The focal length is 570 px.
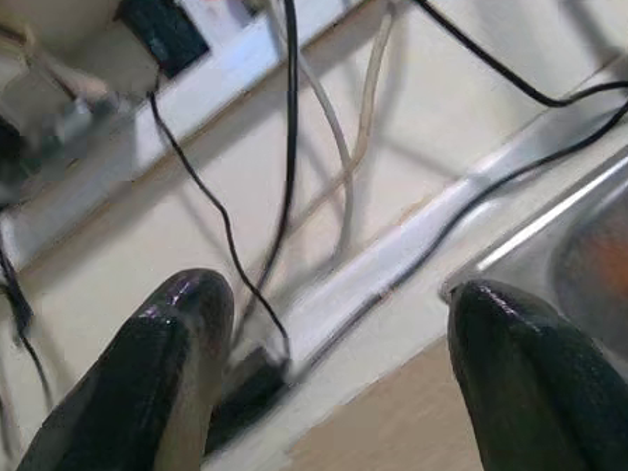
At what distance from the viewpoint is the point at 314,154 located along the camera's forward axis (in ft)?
1.556

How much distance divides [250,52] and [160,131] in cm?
9.1

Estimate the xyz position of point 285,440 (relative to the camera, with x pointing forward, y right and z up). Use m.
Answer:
(0.394, -0.020, -0.144)

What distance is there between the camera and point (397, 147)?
0.491 m

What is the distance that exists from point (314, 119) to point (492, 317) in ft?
1.305

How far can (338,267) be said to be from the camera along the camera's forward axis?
0.505 meters

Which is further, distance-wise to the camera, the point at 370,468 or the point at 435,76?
the point at 435,76

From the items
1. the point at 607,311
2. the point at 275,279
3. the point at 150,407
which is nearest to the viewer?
the point at 150,407

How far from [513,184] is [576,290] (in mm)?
152

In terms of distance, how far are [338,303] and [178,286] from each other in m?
0.406

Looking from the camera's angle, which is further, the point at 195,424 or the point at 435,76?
the point at 435,76

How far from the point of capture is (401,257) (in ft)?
1.620

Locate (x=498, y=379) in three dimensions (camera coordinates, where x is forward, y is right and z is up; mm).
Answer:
(84, 27, -21)

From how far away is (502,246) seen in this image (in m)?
0.425

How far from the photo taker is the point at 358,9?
0.454 metres

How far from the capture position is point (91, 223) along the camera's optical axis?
46.1 cm

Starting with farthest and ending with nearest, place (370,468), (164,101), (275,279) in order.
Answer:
1. (275,279)
2. (164,101)
3. (370,468)

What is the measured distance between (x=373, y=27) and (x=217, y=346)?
1.390 feet

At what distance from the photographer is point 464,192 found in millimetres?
501

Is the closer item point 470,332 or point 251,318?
point 470,332

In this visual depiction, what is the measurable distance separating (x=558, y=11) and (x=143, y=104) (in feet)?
1.158

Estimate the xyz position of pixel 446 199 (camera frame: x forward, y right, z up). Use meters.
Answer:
(0.502, 0.116, 0.031)

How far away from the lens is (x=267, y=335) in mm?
481
